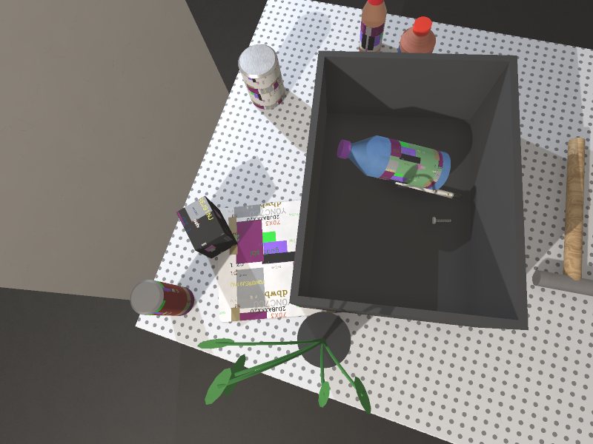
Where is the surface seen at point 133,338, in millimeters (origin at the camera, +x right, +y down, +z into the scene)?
(-686, 490, 1539)

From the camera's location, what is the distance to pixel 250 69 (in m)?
0.666

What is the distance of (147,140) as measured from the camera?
98.5 cm

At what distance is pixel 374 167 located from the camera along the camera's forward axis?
60.3 centimetres

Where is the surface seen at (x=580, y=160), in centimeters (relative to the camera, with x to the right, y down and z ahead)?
(50.2, -10.8, 64.7)

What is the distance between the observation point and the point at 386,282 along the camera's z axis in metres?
0.648

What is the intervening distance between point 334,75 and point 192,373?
1.304 meters

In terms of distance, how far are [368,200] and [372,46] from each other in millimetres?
322

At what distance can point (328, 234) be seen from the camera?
0.681m

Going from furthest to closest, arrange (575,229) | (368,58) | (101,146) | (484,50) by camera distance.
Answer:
(101,146) > (484,50) > (575,229) > (368,58)

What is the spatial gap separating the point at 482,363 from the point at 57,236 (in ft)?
2.816

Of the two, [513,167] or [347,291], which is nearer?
[513,167]

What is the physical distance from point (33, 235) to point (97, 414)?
109.8cm

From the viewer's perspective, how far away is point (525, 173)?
677 millimetres

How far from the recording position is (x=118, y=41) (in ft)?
2.600

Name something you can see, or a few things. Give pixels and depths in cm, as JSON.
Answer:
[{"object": "box", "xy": [206, 228], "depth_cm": 62.1}, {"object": "can", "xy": [161, 299], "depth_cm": 55.0}, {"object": "hammer", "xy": [571, 229], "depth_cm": 62.1}, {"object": "bottle", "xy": [398, 161], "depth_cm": 60.1}]

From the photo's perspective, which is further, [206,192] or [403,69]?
[206,192]

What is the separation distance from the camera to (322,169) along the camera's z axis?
0.715 m
